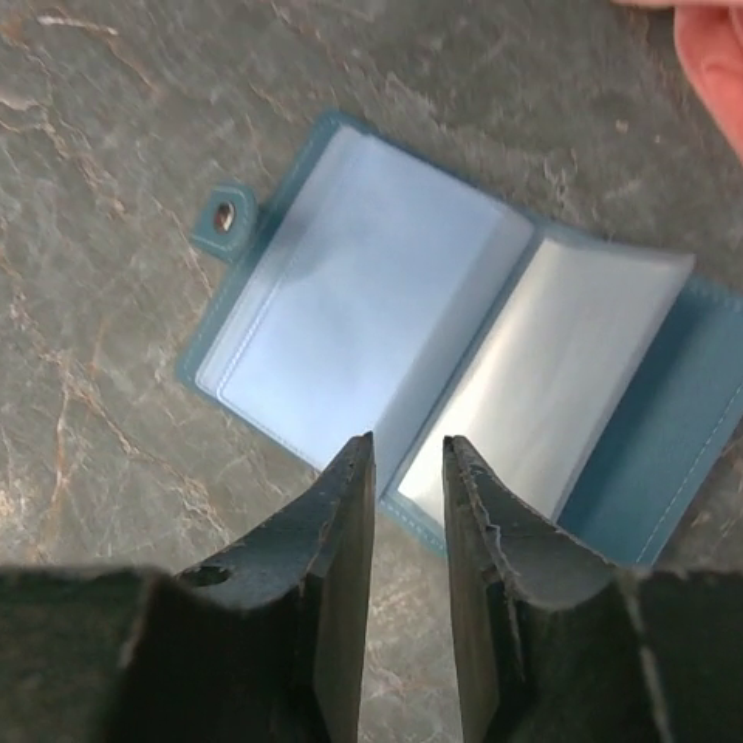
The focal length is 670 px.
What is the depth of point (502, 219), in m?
0.198
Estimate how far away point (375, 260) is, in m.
0.205
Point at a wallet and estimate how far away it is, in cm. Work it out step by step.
Position in the image: (424, 316)
Edge pixels: (227, 264), (712, 463)
Span in the image = √((712 - 227)² + (463 - 264)²) = 524 px
Actual span ≈ 15.6 cm
Distance from the camera = focal length · actual span / span in the image = 670 · 15.6 / 524 = 19.9 cm
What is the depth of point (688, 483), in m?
0.171
